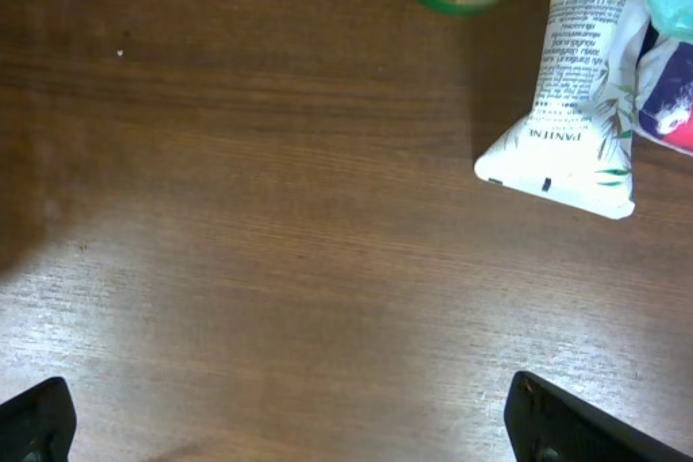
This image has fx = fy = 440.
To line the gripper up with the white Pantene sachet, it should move 12.6cm to the right and 1.9cm up.
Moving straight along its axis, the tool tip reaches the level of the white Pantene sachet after 13.1cm.
